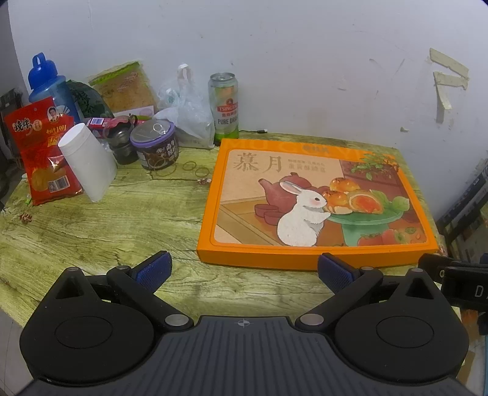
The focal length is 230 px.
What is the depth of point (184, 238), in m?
0.38
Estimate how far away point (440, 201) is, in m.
0.70
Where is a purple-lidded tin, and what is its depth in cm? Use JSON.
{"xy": [155, 145], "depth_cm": 44.1}
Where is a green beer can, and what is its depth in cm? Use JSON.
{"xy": [223, 108], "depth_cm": 47.4}
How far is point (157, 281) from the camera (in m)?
0.12
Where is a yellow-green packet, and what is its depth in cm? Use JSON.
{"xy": [125, 87], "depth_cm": 48.9}
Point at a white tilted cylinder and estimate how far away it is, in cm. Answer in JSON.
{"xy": [87, 161], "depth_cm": 37.3}
